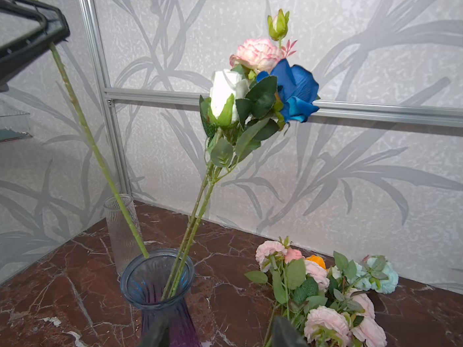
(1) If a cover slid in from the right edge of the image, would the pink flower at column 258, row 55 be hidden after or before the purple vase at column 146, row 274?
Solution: before
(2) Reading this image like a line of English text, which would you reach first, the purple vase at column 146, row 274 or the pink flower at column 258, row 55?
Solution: the purple vase
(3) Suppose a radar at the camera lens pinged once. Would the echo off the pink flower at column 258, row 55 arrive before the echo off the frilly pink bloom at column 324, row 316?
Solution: yes
